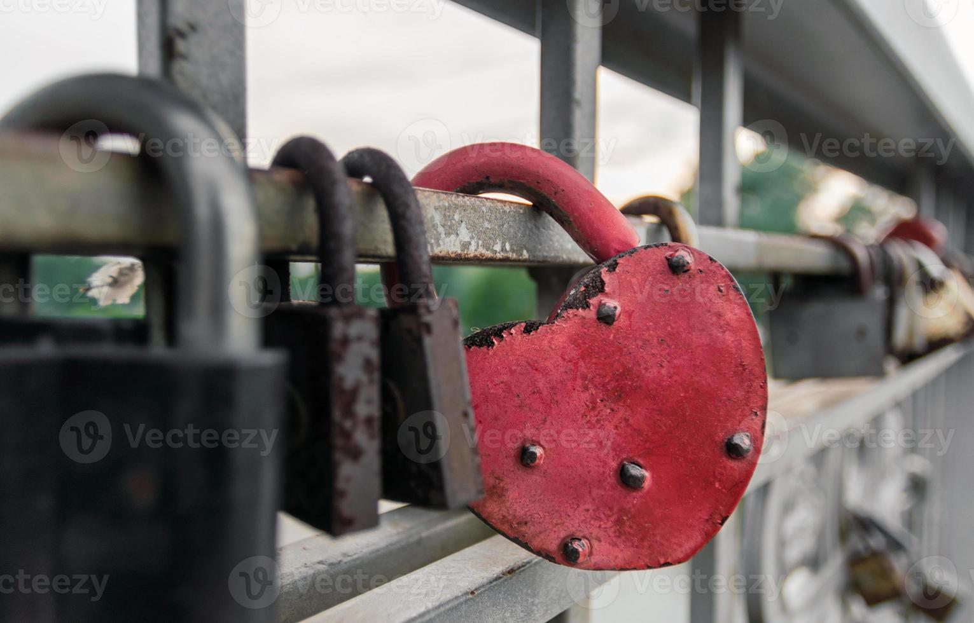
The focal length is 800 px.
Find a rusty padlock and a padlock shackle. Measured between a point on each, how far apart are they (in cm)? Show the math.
Rusty padlock: pixel (612, 386), depth ≈ 21.2 cm
Padlock shackle: pixel (535, 189), depth ≈ 23.3 cm
Offset in the image plane ≈ 5.8 cm
Depth offset = 23.3 − 21.2 = 2.1 cm
Total distance = √(offset in the image plane² + depth offset²) = √(5.8² + 2.1²) = 6.2 cm
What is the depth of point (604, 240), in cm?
22.9
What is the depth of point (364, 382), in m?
0.14
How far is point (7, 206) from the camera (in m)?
0.13
